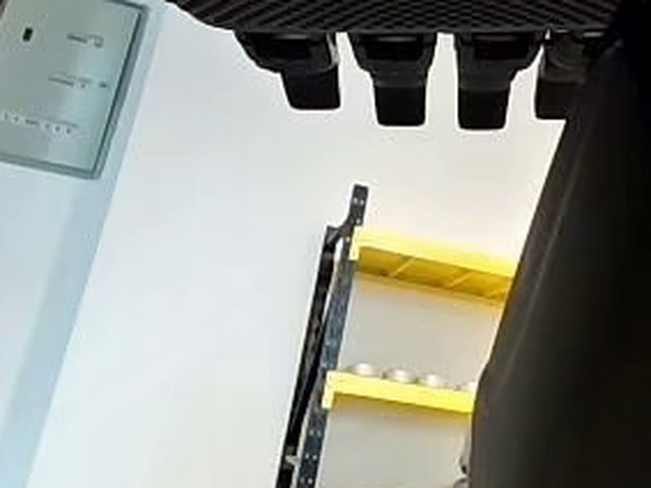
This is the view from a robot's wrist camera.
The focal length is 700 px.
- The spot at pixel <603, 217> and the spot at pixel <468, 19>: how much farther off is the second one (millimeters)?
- 22 mm
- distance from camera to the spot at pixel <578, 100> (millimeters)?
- 68 mm
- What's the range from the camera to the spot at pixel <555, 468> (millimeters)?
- 74 mm
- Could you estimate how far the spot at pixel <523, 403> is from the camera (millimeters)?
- 78 mm
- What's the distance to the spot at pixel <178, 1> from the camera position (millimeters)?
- 87 mm
